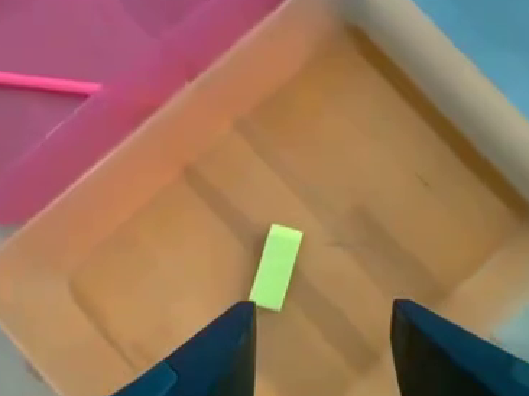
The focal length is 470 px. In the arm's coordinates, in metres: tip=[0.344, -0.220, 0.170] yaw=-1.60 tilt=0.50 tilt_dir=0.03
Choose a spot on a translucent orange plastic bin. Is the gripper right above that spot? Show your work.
Translucent orange plastic bin: at (492, 166)
Going straight down, the gripper lands at: (313, 310)
Error right in the picture ~ 0.110 m
Error up in the picture ~ 0.086 m
Picture right, in the arm's axes = (cos(yaw), sin(yaw)) = (cos(-1.60), sin(-1.60)) = (-0.029, -1.000)
Picture up, in the arm's axes = (-sin(yaw), cos(yaw)) = (1.000, -0.029)
Move = error right * picture right + error up * picture up = 0.110 * (-0.029, -1.000) + 0.086 * (1.000, -0.029) = (0.083, -0.112) m
New position = tip + move = (0.344, -0.220) + (0.083, -0.112) = (0.427, -0.332) m
Length of the move = sqrt(0.083**2 + (-0.112)**2) = 0.139 m
Lined up (within 0.02 m)? 0.139 >= 0.02, so no
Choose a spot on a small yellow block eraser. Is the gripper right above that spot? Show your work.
Small yellow block eraser: at (276, 268)
Going straight down, the gripper lands at: (313, 310)
Error right in the picture ~ -0.021 m
Error up in the picture ~ 0.025 m
Picture right, in the arm's axes = (cos(yaw), sin(yaw)) = (cos(-1.60), sin(-1.60)) = (-0.029, -1.000)
Picture up, in the arm's axes = (-sin(yaw), cos(yaw)) = (1.000, -0.029)
Move = error right * picture right + error up * picture up = -0.021 * (-0.029, -1.000) + 0.025 * (1.000, -0.029) = (0.026, 0.020) m
New position = tip + move = (0.344, -0.220) + (0.026, 0.020) = (0.370, -0.200) m
Length of the move = sqrt(0.026**2 + 0.020**2) = 0.033 m
Lined up (within 0.02 m)? 0.033 >= 0.02, so no
